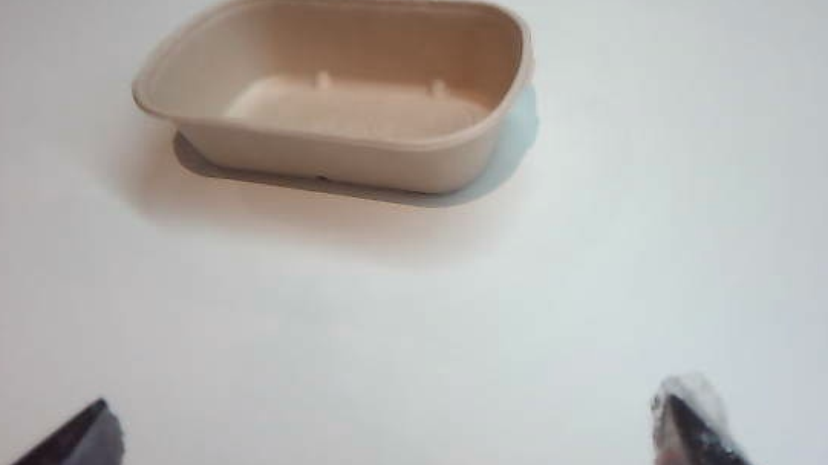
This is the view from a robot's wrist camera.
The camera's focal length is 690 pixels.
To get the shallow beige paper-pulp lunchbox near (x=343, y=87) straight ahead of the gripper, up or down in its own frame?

down

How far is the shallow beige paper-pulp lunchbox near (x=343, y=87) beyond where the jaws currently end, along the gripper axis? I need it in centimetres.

approximately 29.3 cm

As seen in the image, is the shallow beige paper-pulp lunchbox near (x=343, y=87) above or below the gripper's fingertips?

above

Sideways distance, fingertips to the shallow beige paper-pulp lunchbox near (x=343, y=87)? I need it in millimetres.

left: 63 mm

